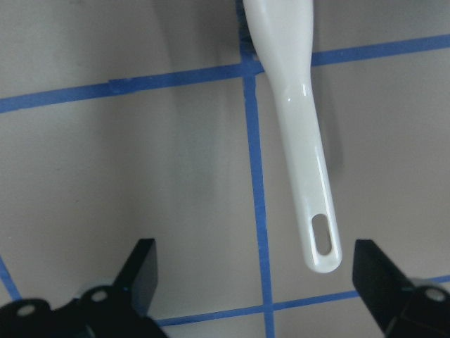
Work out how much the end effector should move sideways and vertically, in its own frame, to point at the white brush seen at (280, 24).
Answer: 14 millimeters right; 110 millimeters up
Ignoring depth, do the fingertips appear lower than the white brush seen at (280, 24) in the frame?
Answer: yep
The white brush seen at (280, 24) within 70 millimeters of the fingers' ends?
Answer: nope
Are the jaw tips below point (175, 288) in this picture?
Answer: nope
